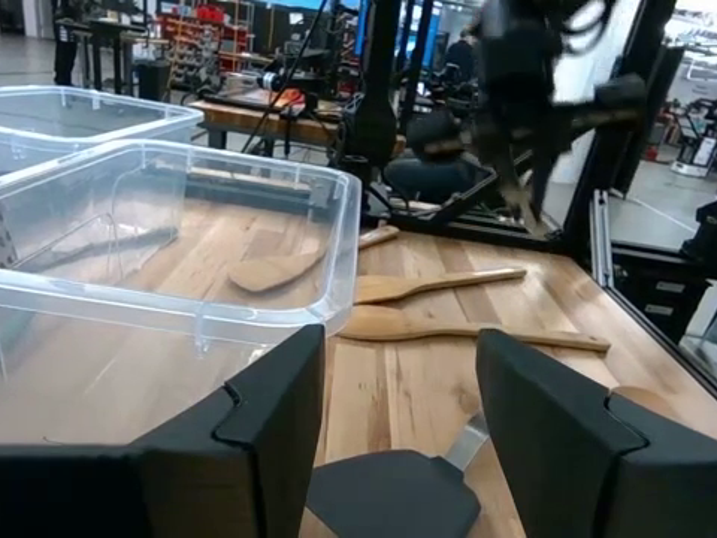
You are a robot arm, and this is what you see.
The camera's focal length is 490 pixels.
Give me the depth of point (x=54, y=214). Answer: Close to 319 millimeters.
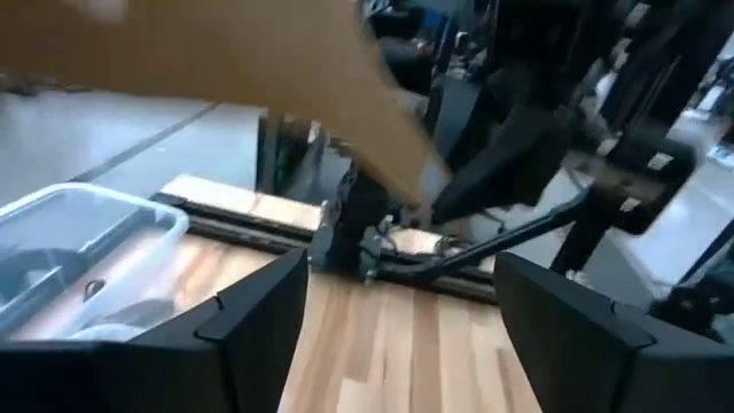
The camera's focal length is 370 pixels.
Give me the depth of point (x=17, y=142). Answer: Close to 2388 millimeters.
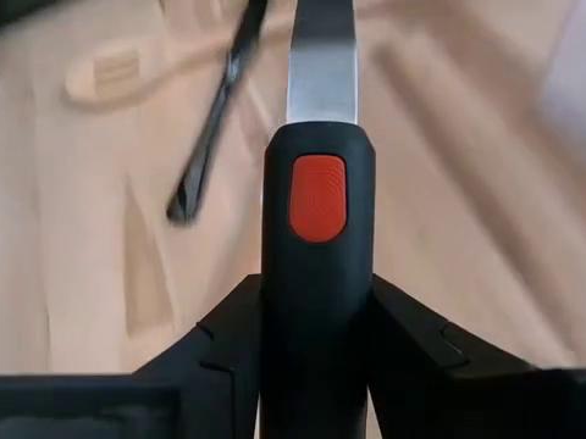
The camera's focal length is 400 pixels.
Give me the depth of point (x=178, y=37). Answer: Close to 336 millimeters.
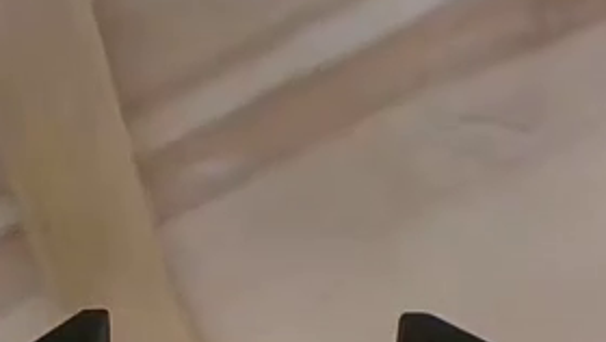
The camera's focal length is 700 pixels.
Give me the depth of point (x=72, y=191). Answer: Close to 111 millimeters.
